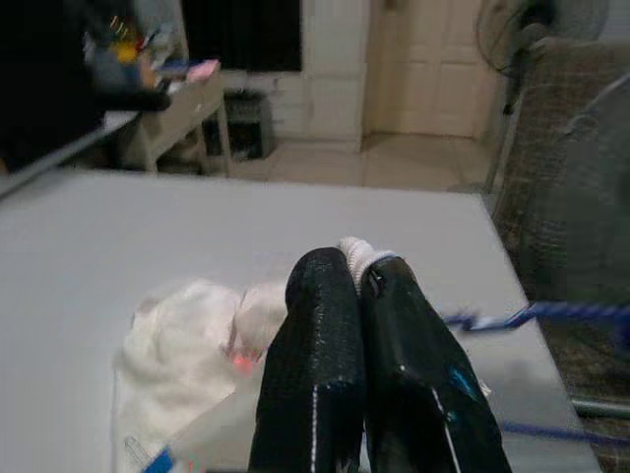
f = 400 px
(1) Depth of the spot at pixel (x=297, y=267) from the viewer? Answer in a sentence.
Solution: It's about 3.5 inches away.
(2) At what distance from the camera does the spot at pixel (x=149, y=316) appear? Tell me briefly.
Solution: Depth: 15.7 inches.
(3) How much distance lies between the spot at pixel (x=231, y=321) and the spot at pixel (x=172, y=326), point to point? Tell me briefly.
Solution: ~2.2 inches
(4) Which is farther from the spot the photo was taken from, the spot at pixel (x=107, y=456) or the spot at pixel (x=231, y=321)? Tell me briefly.
Solution: the spot at pixel (x=231, y=321)
